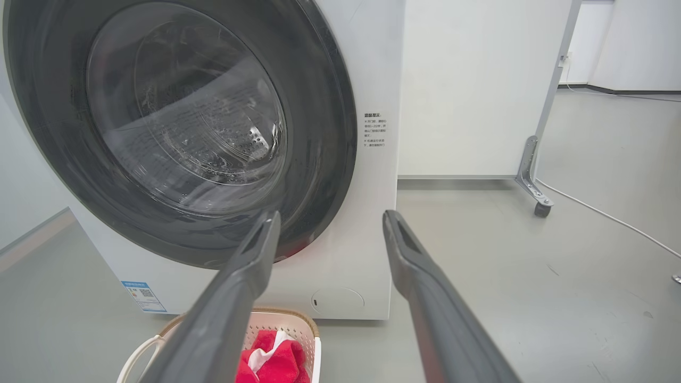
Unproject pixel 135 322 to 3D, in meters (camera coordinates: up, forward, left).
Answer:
(-0.287, 0.662, 0.531)

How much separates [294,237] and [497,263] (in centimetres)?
64.0

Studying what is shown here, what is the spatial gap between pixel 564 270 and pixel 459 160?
0.51 m

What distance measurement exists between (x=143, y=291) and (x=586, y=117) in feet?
9.52

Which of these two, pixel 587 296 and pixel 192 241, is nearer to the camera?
pixel 192 241

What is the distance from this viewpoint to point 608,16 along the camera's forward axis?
2214 mm

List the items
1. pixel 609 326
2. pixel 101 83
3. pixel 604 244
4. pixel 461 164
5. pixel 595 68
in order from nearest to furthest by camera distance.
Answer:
pixel 101 83 → pixel 609 326 → pixel 604 244 → pixel 461 164 → pixel 595 68

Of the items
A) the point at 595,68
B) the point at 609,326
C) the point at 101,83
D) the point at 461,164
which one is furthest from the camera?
the point at 595,68

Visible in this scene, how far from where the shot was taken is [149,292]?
569 millimetres

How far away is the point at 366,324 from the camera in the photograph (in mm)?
621

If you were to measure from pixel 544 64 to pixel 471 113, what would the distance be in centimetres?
26.1

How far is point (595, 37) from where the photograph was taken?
91.13 inches

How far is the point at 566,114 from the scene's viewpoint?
80.75 inches

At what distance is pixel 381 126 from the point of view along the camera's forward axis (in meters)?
0.36

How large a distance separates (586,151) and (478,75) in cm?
104.5

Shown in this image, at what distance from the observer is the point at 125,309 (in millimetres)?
701

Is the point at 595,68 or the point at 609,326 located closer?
the point at 609,326

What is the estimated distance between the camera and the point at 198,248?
1.495 ft

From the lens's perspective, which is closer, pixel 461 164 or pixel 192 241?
pixel 192 241

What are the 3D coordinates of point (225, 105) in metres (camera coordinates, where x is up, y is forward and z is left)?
(0.161, 0.395, 0.174)

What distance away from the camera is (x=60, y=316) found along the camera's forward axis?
2.254 ft

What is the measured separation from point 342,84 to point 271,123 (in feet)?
0.45

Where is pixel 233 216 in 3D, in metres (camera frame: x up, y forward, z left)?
(-0.008, 0.438, 0.178)
